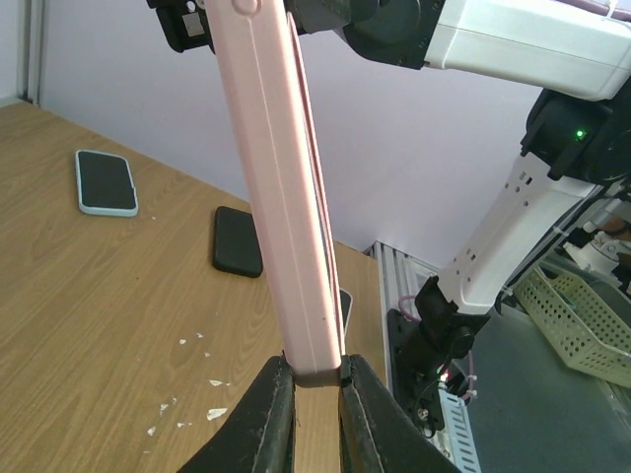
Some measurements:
In the wrist camera view, aligning the jaws with the pink case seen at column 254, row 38 takes a move of 1.1 centimetres to the left and 7.5 centimetres up.
